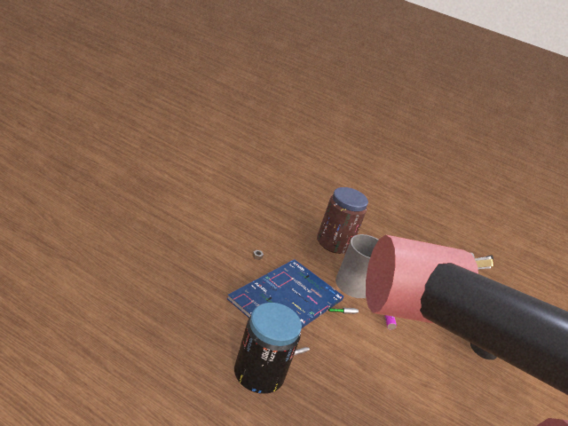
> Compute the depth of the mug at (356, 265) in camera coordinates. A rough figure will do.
The depth is 1021 mm.
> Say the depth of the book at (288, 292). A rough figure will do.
Maybe 1002 mm.
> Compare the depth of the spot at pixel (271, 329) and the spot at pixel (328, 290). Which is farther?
I think the spot at pixel (328, 290).
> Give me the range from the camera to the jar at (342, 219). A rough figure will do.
Its depth is about 1116 mm.
